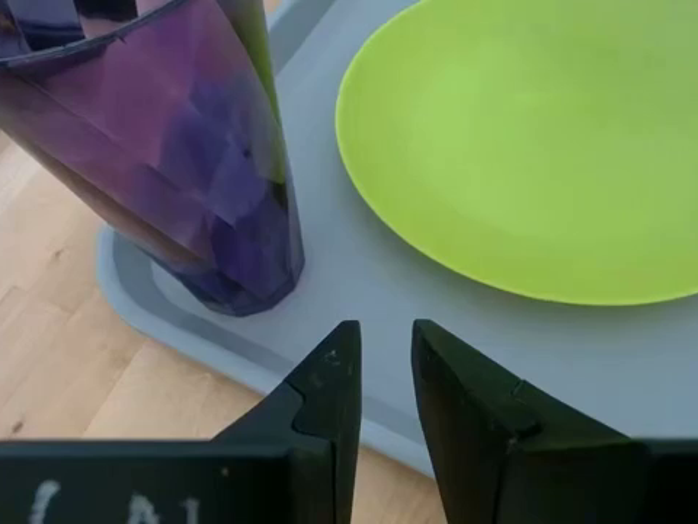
Operator: How far do you reckon the cup near (166, 160) is from the spot at pixel (500, 197)?
Options: 8.6 centimetres | 17.5 centimetres
Robot: 17.5 centimetres
Operator: Find the distance between the cup near (166, 160) and the camera.
Options: 13.2 centimetres | 8.5 centimetres | 5.6 centimetres | 3.6 centimetres
Robot: 13.2 centimetres
Operator: Say the depth of the spot at pixel (682, 345).
Options: 43.6 centimetres | 20.8 centimetres | 4.8 centimetres | 10.0 centimetres
Robot: 20.8 centimetres
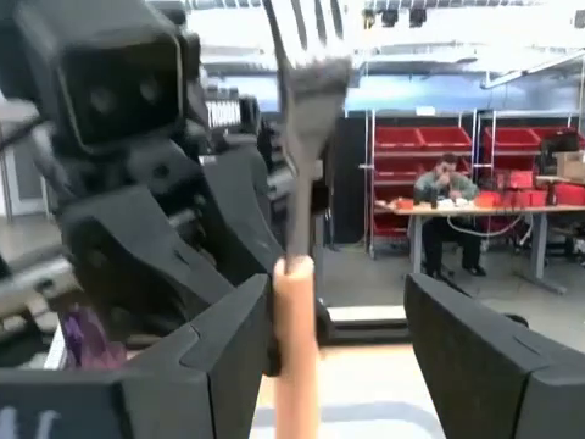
Operator: How far do you reckon the spot at pixel (151, 249) is from the spot at pixel (380, 83)?
Options: 526.7 centimetres | 291.2 centimetres | 161.0 centimetres
Robot: 526.7 centimetres
Operator: Find the distance between the spot at pixel (380, 83) and the camera.
Options: 886.5 centimetres | 496.9 centimetres | 1581.6 centimetres | 2821.7 centimetres
Robot: 496.9 centimetres
Operator: Say the depth of the spot at pixel (151, 249).
Options: 13.2 centimetres | 6.2 centimetres | 2.9 centimetres | 1.4 centimetres
Robot: 13.2 centimetres
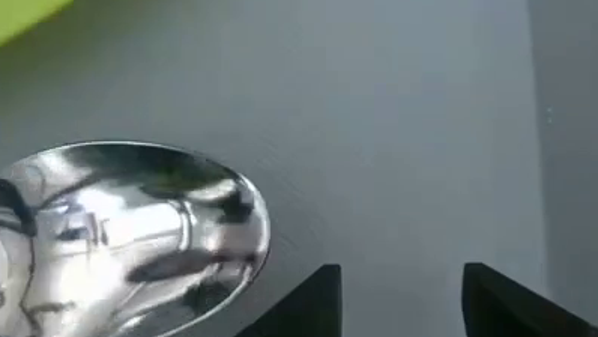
Operator: How far do you reckon the spot at pixel (8, 202) is from the spoon near (116, 245)?
Robot: 2.2 centimetres.
Operator: Find the distance between the spoon near (116, 245) and the camera.
Options: 21.7 centimetres | 10.3 centimetres | 45.5 centimetres | 95.4 centimetres
Robot: 10.3 centimetres
Operator: Say the depth of the spot at pixel (459, 15).
Options: 13.0 centimetres | 23.2 centimetres | 7.2 centimetres | 4.0 centimetres
Robot: 13.0 centimetres
